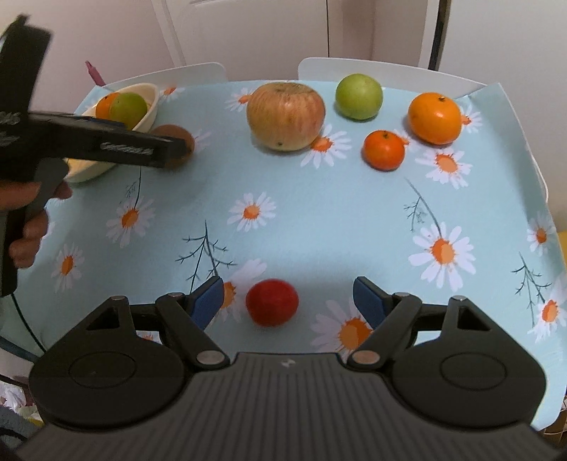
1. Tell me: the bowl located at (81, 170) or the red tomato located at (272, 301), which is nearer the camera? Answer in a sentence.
Of the bowl located at (81, 170) and the red tomato located at (272, 301), the camera is closer to the red tomato.
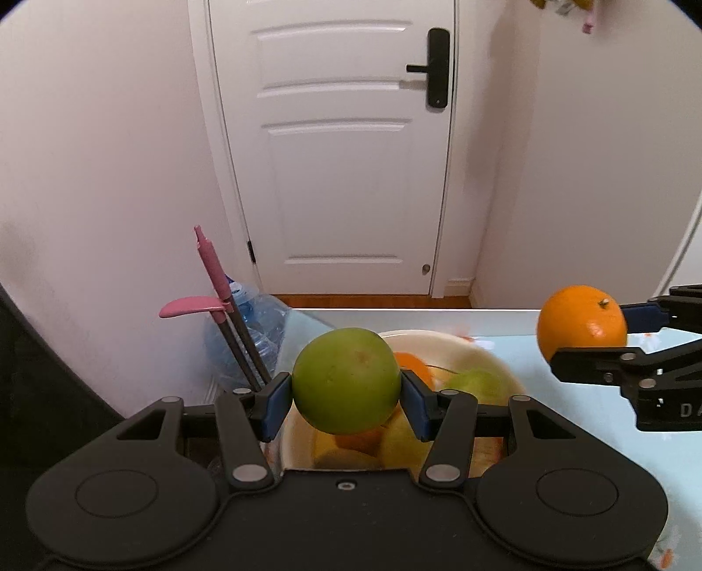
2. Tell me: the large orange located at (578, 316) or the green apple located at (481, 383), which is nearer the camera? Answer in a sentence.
Of the large orange located at (578, 316) and the green apple located at (481, 383), the camera is closer to the large orange.
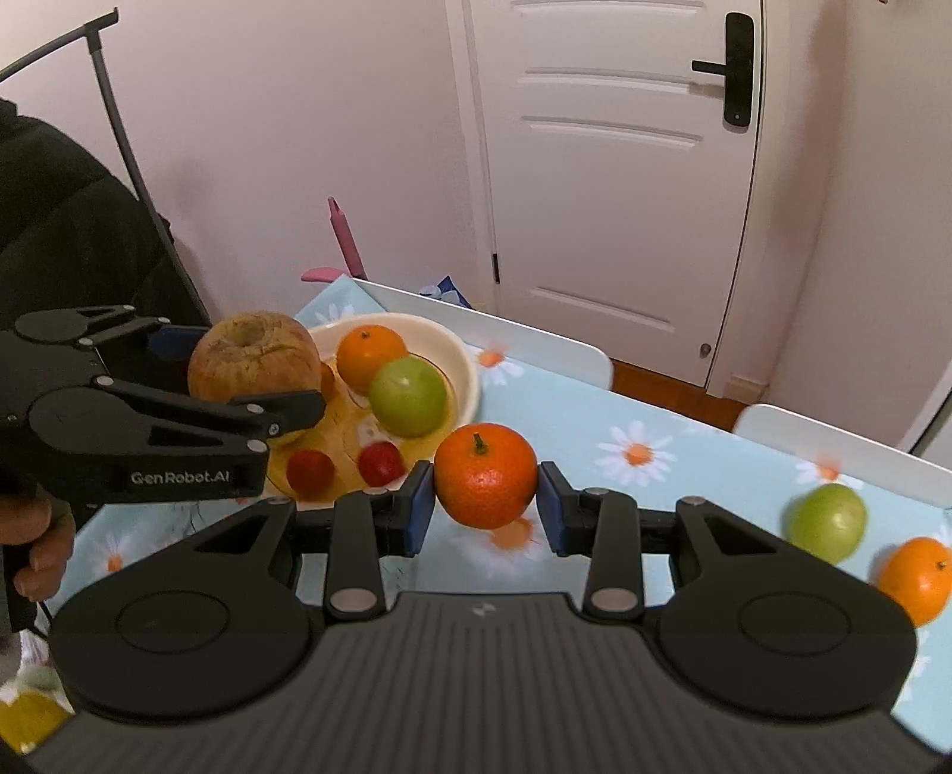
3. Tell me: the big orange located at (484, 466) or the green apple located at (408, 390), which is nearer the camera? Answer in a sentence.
Of the big orange located at (484, 466) and the green apple located at (408, 390), the camera is closer to the big orange.
